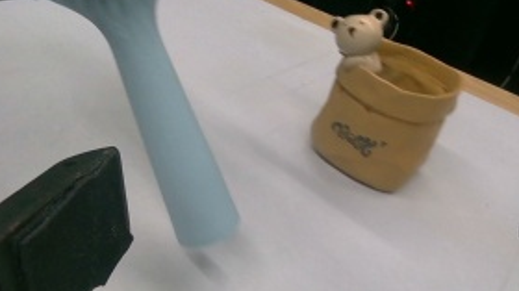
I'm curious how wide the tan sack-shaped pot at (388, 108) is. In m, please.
0.072 metres.
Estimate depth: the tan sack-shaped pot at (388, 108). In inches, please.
9.3 inches.
